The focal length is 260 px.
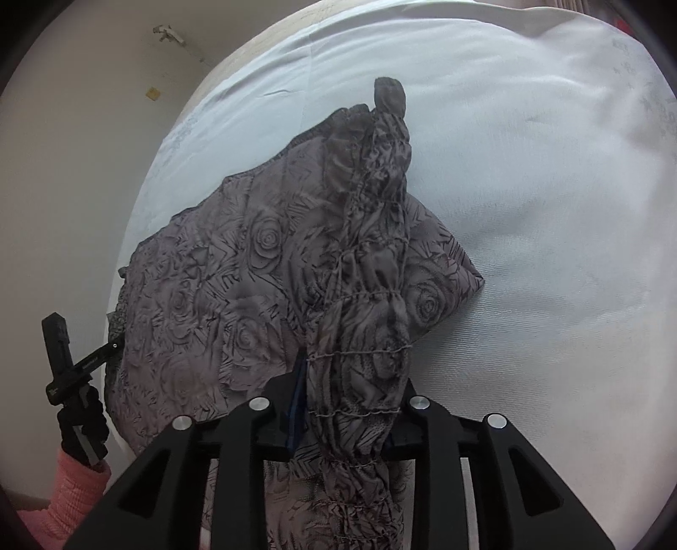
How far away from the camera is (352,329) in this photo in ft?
0.266

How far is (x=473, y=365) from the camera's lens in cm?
10.3

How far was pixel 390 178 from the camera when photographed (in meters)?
0.094

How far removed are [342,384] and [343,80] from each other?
28.6cm

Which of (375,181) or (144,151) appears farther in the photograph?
(144,151)

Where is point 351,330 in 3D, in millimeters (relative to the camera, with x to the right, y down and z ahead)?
(3, 14, 81)

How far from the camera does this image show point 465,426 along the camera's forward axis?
0.069m

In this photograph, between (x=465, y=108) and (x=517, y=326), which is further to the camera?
(x=465, y=108)

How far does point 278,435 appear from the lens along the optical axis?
0.218 feet

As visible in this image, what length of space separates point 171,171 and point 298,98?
34.1 cm

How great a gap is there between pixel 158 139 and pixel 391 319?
5.357ft

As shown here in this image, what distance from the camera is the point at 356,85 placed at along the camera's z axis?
0.203 m

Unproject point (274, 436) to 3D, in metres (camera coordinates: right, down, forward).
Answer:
(-0.020, 0.044, 0.065)

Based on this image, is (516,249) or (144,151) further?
(144,151)

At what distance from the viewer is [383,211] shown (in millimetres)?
93

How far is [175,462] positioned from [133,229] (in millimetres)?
641

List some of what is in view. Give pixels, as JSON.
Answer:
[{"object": "pink sleeve", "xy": [72, 499]}]

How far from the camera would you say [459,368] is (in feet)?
0.347
